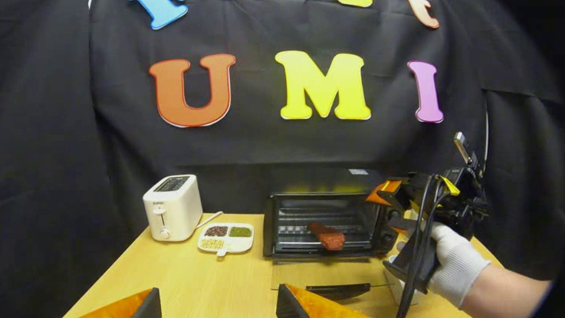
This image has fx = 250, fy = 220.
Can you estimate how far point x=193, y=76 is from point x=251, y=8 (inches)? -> about 14.6 inches
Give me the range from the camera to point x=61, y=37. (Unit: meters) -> about 0.483 meters
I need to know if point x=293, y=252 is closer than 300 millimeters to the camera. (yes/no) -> no
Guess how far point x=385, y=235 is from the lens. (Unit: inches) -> about 20.7 inches
